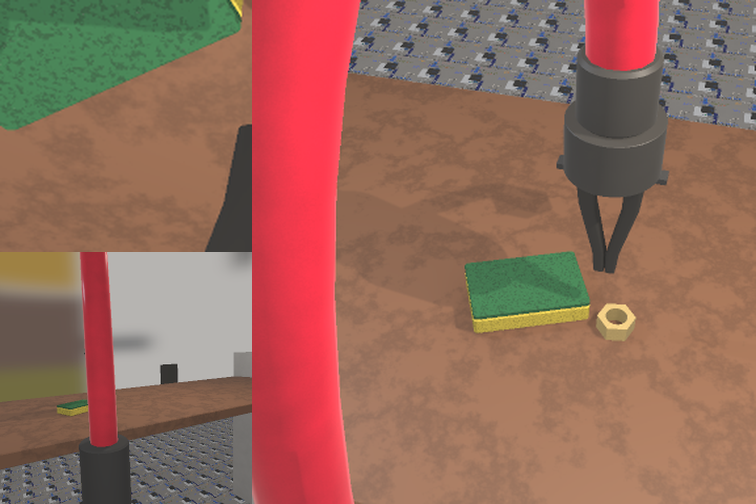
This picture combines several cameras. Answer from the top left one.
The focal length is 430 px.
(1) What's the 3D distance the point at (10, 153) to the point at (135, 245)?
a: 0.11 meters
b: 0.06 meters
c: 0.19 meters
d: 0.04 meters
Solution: a
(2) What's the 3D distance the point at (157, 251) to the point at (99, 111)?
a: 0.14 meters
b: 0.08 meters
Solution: a
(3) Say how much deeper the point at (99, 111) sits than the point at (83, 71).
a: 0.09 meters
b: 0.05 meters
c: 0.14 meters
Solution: b
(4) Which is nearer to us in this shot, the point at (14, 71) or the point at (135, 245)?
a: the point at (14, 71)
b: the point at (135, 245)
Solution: a
